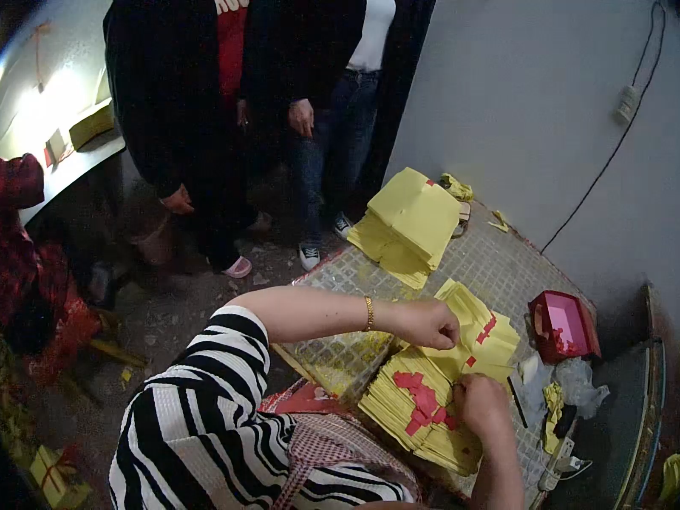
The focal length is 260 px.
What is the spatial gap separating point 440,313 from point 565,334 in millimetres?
576

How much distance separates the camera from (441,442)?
27.5 centimetres

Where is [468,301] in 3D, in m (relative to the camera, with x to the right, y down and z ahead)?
(0.243, 0.089, 0.451)

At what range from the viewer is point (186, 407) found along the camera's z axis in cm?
14.6

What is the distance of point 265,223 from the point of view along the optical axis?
1.254 m

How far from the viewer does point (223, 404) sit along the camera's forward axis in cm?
17.3

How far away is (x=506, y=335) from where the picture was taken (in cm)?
41.4

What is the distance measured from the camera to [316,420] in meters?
0.357

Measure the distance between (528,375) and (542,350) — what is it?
0.320 ft

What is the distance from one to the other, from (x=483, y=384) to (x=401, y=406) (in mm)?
116

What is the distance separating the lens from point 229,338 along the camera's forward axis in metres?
0.236

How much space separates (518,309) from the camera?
22.32 inches

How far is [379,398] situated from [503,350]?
25.5 cm

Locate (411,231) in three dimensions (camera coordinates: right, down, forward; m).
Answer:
(0.145, -0.048, 0.521)

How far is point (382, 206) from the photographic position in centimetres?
55.9

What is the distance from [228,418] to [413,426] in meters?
0.245

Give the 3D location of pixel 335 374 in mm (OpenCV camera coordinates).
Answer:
(-10, 216, 442)
